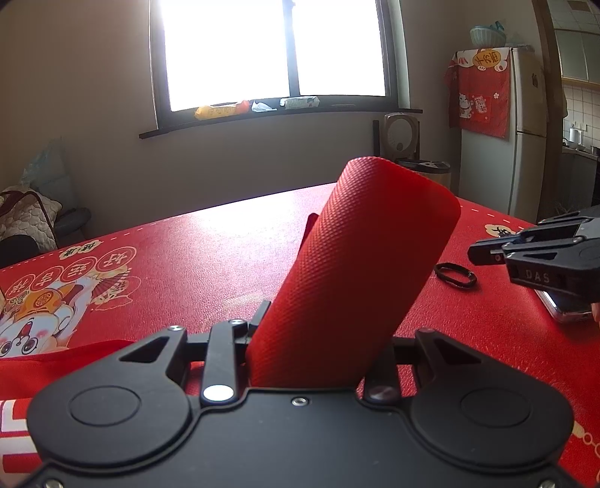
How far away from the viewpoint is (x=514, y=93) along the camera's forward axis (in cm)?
107.6

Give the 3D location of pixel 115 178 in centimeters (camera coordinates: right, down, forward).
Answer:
(-84.2, -30.3, 105.0)

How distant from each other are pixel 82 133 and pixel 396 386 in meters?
1.432

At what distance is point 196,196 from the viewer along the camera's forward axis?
4.079 feet

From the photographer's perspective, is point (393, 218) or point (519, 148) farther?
point (519, 148)

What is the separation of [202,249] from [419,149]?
1.706m

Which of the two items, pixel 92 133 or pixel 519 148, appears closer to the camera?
pixel 92 133

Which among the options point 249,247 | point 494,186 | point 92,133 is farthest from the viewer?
point 494,186

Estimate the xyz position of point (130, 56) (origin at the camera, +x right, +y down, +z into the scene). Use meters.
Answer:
(-0.786, -0.872, 0.897)

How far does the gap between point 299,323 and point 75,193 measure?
1.378 metres

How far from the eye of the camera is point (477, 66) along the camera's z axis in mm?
1234

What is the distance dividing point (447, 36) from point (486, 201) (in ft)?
4.032

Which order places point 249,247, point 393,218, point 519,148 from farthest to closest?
point 519,148 → point 249,247 → point 393,218

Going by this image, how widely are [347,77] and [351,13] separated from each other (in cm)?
48.4

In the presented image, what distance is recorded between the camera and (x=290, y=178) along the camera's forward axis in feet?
4.596

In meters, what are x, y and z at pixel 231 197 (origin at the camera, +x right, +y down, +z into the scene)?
(-0.334, -0.233, 1.316)

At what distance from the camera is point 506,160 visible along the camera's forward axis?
1.266 m

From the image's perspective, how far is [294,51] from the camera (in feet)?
4.140

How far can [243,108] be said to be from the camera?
1.187 meters

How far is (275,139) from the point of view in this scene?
1.310 m

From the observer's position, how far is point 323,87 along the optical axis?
1.413m

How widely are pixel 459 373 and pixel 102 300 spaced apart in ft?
0.940

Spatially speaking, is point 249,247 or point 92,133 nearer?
point 249,247
